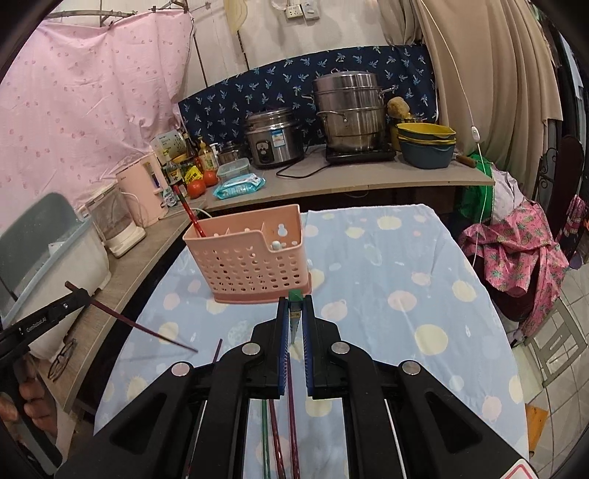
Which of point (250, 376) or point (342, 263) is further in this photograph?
point (342, 263)

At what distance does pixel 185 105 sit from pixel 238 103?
1.151 feet

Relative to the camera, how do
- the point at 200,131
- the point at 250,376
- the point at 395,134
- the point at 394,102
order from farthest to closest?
1. the point at 200,131
2. the point at 395,134
3. the point at 394,102
4. the point at 250,376

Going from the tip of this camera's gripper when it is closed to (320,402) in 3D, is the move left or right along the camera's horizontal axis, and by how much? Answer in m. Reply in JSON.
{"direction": "right", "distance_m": 0.029}

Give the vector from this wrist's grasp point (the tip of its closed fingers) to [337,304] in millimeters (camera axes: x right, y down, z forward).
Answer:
(66, 54, 226)

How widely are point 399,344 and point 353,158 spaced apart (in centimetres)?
71.9

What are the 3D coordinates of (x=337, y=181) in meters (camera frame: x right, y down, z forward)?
(0.135, -0.213, 0.710)

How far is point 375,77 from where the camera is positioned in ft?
2.09

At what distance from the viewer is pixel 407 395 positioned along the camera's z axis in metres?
0.05

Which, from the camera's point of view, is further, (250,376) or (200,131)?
(200,131)

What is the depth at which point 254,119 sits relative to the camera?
864 millimetres

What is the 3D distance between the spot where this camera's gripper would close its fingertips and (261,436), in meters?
0.21

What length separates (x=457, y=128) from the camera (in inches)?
31.77

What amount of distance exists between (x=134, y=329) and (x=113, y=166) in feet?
2.44

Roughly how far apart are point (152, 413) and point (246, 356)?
4.0cm

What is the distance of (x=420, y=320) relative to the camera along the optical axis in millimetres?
292

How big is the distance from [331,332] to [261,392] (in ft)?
0.12

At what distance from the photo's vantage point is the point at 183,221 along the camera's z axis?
2.153 ft

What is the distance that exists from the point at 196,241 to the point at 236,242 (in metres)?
0.07

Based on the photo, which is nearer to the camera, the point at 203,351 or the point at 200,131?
the point at 203,351

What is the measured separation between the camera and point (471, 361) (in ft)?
0.70

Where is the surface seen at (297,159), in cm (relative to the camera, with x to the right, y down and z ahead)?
(0.9, -40.3, 98.9)

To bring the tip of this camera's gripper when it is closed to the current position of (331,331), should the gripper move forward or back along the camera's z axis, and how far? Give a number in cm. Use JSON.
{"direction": "back", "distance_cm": 3.9}

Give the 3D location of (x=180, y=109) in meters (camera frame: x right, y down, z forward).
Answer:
(-0.701, -0.843, 1.072)

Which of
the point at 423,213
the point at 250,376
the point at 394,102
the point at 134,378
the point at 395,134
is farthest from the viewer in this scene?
the point at 395,134

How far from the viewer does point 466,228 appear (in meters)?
0.73

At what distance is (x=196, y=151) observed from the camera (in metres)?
1.10
